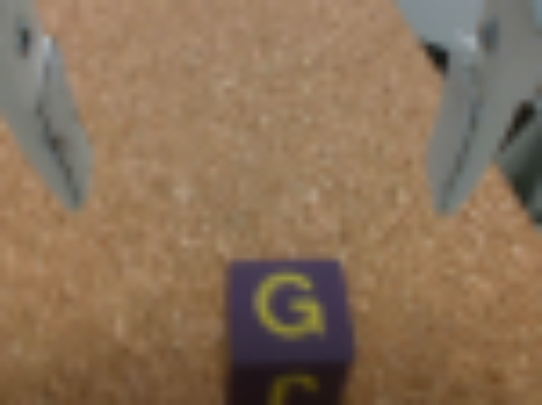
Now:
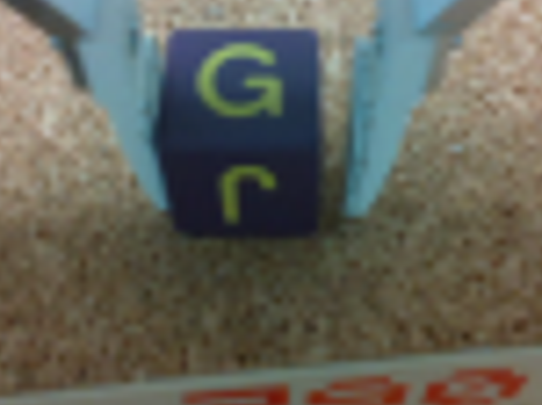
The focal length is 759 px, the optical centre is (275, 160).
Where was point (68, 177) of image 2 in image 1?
[149, 379]
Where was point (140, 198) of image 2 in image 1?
[213, 393]
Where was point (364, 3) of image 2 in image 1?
[352, 204]
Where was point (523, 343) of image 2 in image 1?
out of view
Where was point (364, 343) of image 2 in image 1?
out of view
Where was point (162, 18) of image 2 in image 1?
[194, 226]
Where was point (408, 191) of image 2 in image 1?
[419, 366]
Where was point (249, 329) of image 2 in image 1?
out of view
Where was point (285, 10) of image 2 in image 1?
[291, 214]
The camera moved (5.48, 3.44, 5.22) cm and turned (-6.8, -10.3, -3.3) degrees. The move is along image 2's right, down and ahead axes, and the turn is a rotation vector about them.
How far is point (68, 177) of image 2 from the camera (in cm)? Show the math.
Same point in image 1: (149, 379)
Lens distortion: small
With the camera's turn undone = (149, 379) rotated by (6.8, 10.3, 3.3) degrees = (279, 278)
Disparity in x = 279 - 68 = 211 px
Pixels from centre = 279 - 275 = 4 px
Depth = (focal length * move right - pixels from centre * move ahead) / disparity = (759 * 5.48 - 4 * 5.22) / 211 = (4159.32 - 20.88) / 211 = 4138.44 / 211 = 19.6 cm
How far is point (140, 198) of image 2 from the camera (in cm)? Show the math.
Same point in image 1: (213, 393)
Lens distortion: small
With the camera's turn undone = (213, 393) rotated by (6.8, 10.3, 3.3) degrees = (339, 297)
Disparity in x = 339 - 140 = 199 px
Pixels from centre = 339 - 275 = 64 px
Depth = (focal length * move right - pixels from centre * move ahead) / disparity = (759 * 5.48 - 64 * 5.22) / 199 = (4159.32 - 334.08) / 199 = 3825.24 / 199 = 19.2 cm
